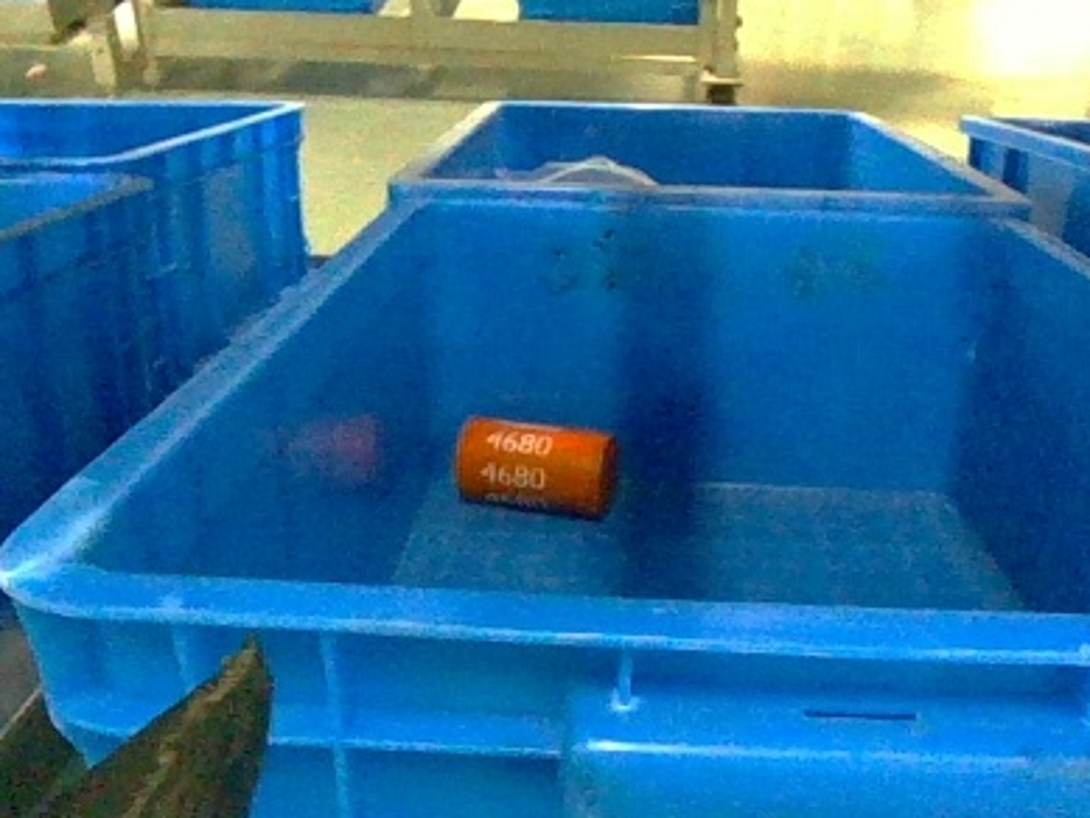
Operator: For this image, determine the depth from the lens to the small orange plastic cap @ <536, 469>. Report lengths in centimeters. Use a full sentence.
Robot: The small orange plastic cap @ <536, 469> appears at a camera distance of 58.4 centimeters.
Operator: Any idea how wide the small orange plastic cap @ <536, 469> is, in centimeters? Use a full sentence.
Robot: The small orange plastic cap @ <536, 469> has a width of 4.7 centimeters.
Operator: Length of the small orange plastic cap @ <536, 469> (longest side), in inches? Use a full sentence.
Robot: Based on the photo, the length of the small orange plastic cap @ <536, 469> is estimated at 3.4 inches.
